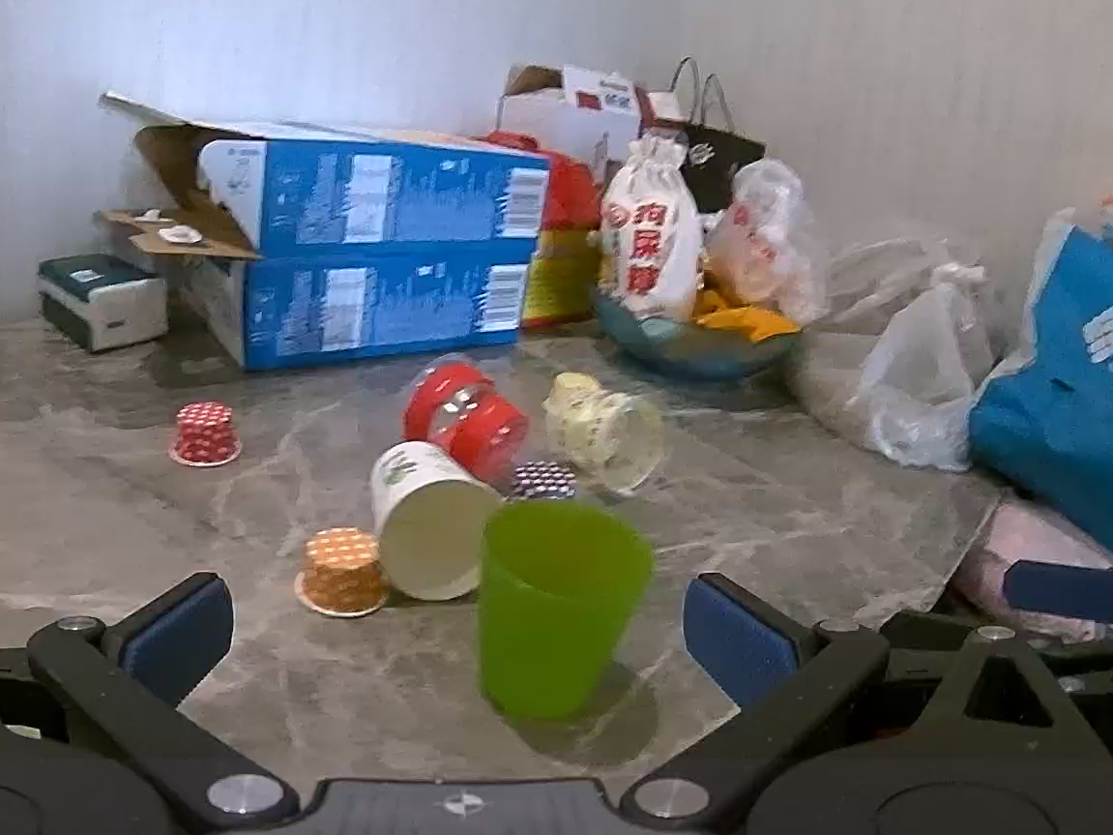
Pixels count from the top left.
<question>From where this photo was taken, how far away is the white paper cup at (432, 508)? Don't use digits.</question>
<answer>thirty-seven centimetres</answer>
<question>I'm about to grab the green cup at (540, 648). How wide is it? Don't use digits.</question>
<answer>six centimetres</answer>
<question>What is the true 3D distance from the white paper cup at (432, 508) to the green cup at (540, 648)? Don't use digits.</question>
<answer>ten centimetres</answer>
